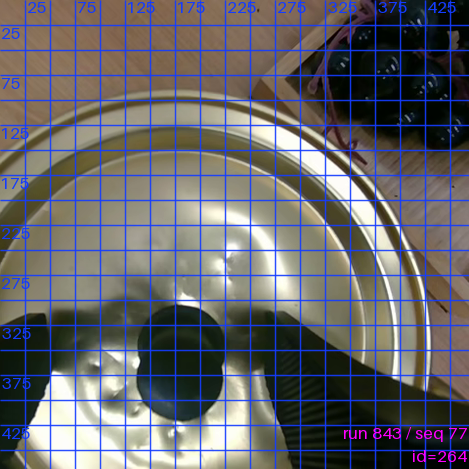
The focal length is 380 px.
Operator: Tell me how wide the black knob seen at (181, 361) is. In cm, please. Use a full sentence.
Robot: To grasp the black knob seen at (181, 361), the gripper must open about 2.2 cm.
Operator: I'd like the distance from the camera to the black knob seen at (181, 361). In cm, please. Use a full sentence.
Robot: The black knob seen at (181, 361) sits 9.7 cm from the camera.
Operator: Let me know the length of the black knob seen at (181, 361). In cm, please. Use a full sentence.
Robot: The estimate for the length of the black knob seen at (181, 361) is 3.4 cm.
